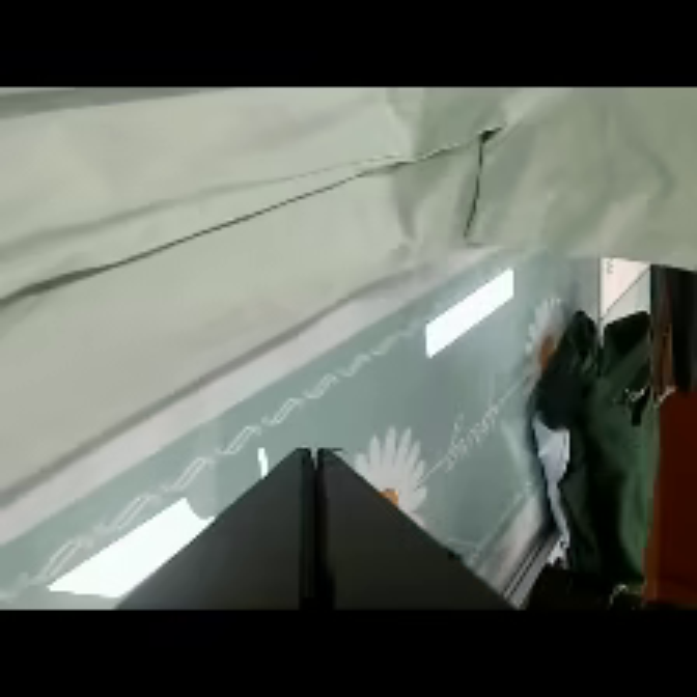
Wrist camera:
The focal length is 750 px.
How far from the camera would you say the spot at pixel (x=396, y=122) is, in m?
around 0.447 m

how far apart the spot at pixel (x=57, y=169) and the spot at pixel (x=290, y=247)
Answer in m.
around 0.137 m

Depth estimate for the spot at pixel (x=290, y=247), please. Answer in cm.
around 37.6 cm

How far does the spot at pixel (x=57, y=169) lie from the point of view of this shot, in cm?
around 26.3 cm

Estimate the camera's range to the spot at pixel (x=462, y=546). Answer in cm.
around 59.6 cm

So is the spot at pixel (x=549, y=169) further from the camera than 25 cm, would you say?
yes

